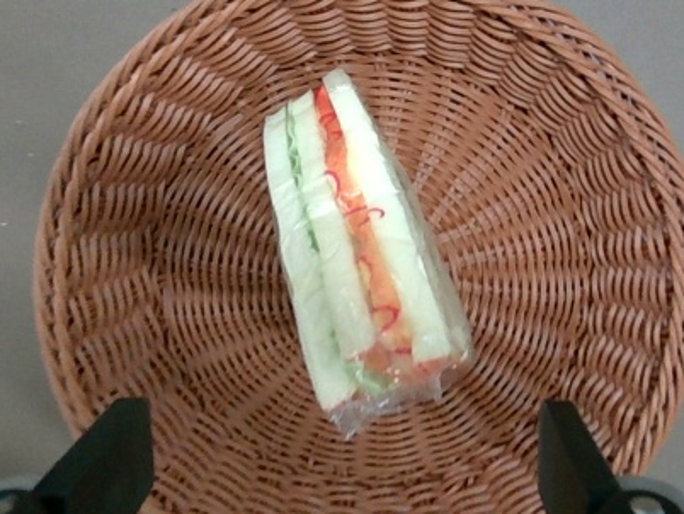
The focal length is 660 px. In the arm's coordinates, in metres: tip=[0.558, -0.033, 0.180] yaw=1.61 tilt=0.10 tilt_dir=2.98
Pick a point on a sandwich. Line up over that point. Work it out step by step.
Sandwich: at (361, 251)
Spot straight below the gripper: (357, 352)
Gap right in the image ≈ 0.001 m
Gap up in the image ≈ 0.029 m
Image right, in the arm's axes = (cos(yaw), sin(yaw)) = (cos(1.61), sin(1.61)) = (-0.039, 0.999)
Image up, in the arm's axes = (-sin(yaw), cos(yaw)) = (-0.999, -0.039)
Move = gap right × image right + gap up × image up = 0.001 × (-0.039, 0.999) + 0.029 × (-0.999, -0.039) = (-0.029, 0.000) m
New position = tip + move = (0.558, -0.033) + (-0.029, 0.000) = (0.529, -0.033) m
Length of the move = √((-0.029)² + 0.000²) = 0.029 m
Lined up already (within 0.02 m)? 0.029 ≥ 0.02, so no
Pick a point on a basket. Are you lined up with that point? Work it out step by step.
Basket: at (565, 206)
Spot straight below the gripper: (357, 352)
Gap right in the image ≈ 0.099 m
Gap up in the image ≈ 0.036 m
Image right, in the arm's axes = (cos(yaw), sin(yaw)) = (cos(1.61), sin(1.61)) = (-0.039, 0.999)
Image up, in the arm's axes = (-sin(yaw), cos(yaw)) = (-0.999, -0.039)
Move = gap right × image right + gap up × image up = 0.099 × (-0.039, 0.999) + 0.036 × (-0.999, -0.039) = (-0.040, 0.097) m
New position = tip + move = (0.558, -0.033) + (-0.040, 0.097) = (0.518, 0.064) m
Length of the move = √((-0.040)² + 0.097²) = 0.105 m
Lined up (within 0.02 m)? 0.105 ≥ 0.02, so no
